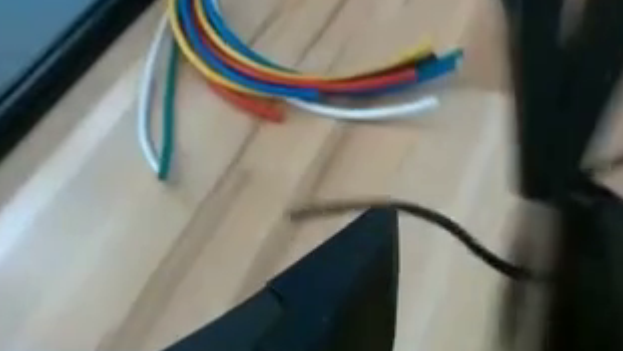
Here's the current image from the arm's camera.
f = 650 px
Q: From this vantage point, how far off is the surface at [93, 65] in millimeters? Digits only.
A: 443
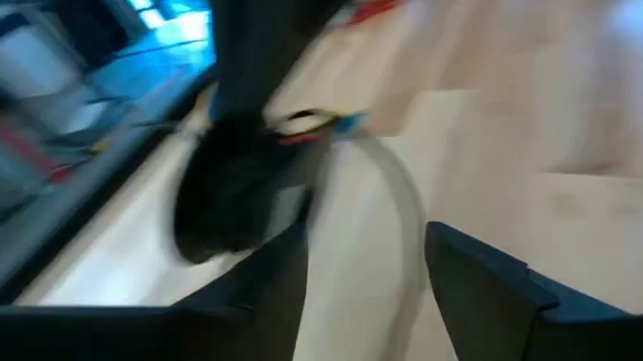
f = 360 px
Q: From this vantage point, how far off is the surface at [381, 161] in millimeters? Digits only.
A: 250
